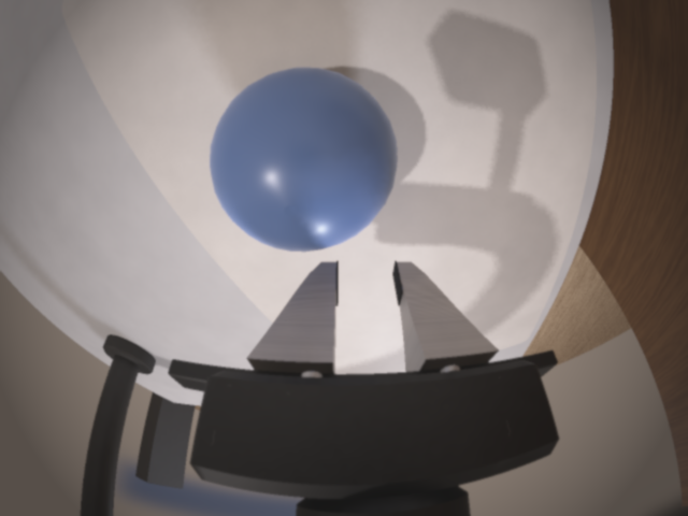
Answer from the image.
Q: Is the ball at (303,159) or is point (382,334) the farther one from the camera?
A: Point (382,334)
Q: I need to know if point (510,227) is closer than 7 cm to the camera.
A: No
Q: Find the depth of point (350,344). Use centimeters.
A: About 25.8 cm
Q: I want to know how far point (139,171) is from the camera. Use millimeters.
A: About 121 mm
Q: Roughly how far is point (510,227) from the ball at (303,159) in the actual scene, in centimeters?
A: About 15.5 cm
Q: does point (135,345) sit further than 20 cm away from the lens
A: Yes
